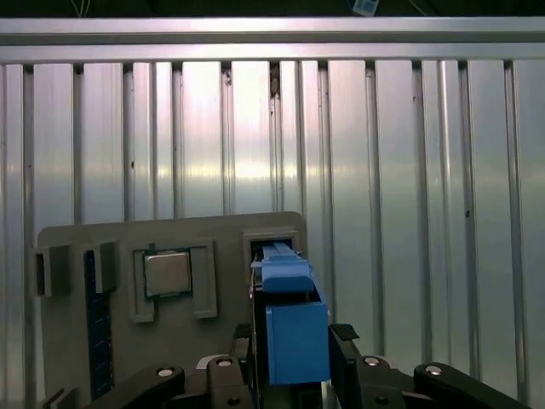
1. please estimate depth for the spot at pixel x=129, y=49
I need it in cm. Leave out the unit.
27.4
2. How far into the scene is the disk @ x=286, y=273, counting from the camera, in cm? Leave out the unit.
11.5
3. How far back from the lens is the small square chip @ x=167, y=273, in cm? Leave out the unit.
25.2
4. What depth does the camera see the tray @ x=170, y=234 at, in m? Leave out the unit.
0.262
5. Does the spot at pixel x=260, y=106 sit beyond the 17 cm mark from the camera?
yes
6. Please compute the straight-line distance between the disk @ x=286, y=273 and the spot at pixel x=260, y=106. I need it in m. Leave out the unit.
0.194
